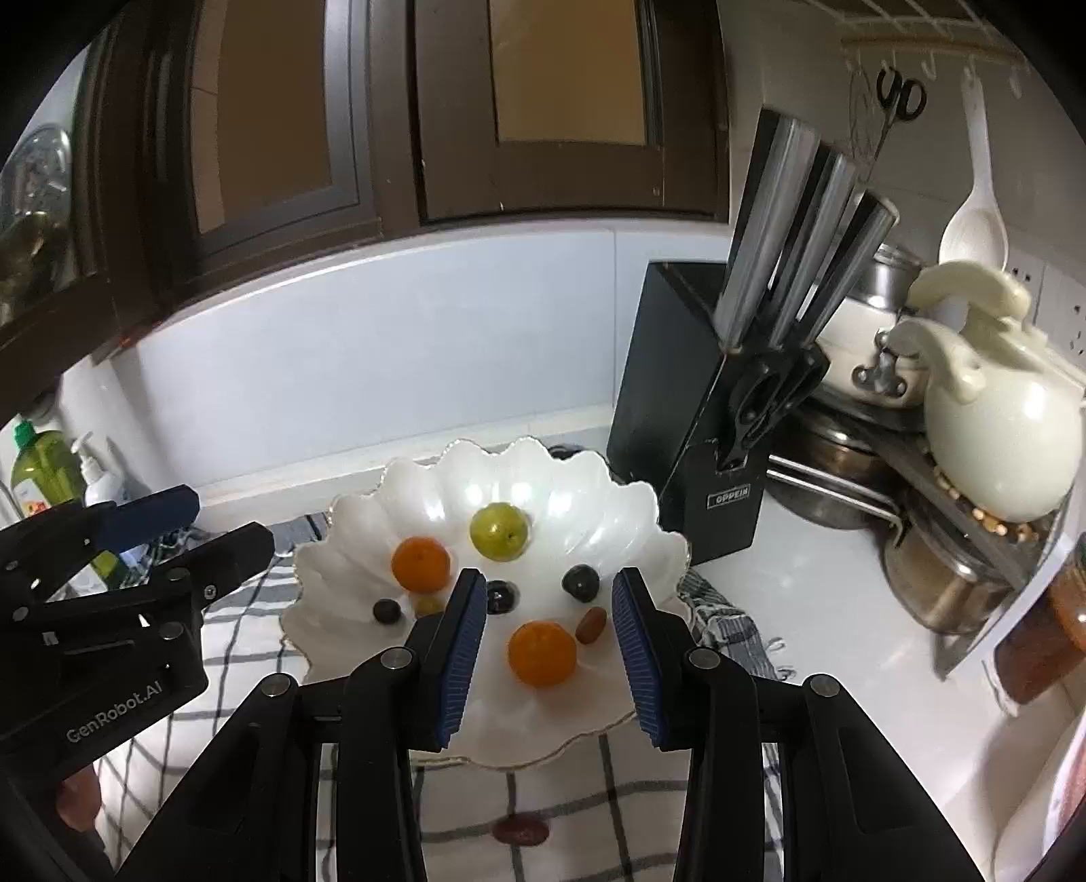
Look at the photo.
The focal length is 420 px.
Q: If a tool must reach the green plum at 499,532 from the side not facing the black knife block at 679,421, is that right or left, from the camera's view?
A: left
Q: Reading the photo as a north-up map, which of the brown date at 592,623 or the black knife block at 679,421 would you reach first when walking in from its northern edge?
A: the black knife block
